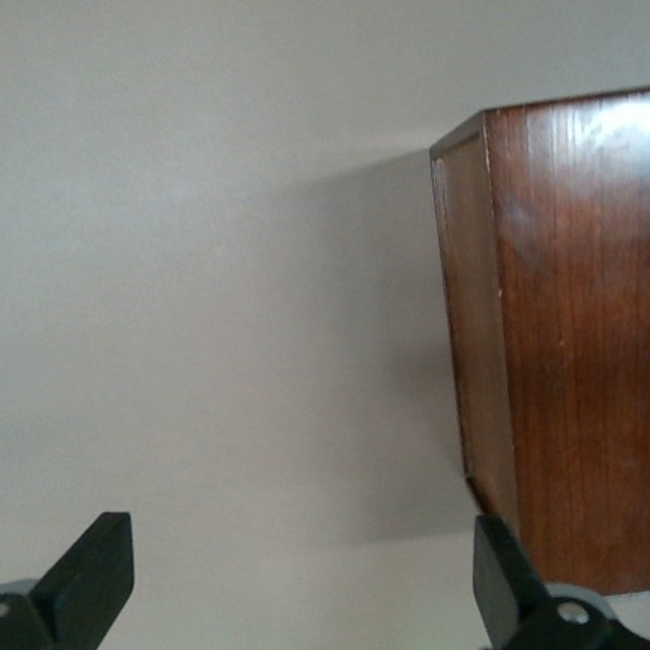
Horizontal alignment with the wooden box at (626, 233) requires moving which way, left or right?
right
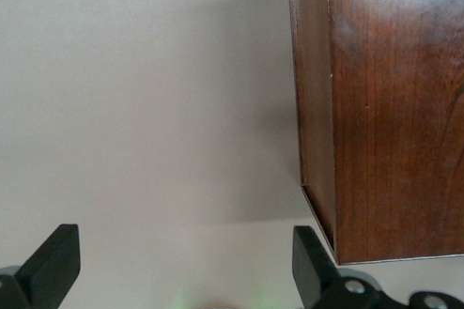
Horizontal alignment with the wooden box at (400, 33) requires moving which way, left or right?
right
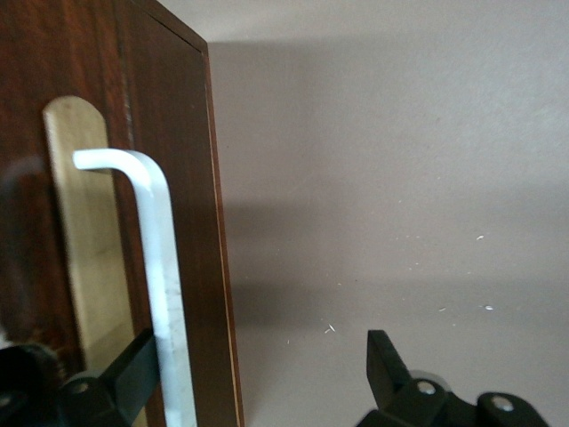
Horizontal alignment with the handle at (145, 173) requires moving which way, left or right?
left
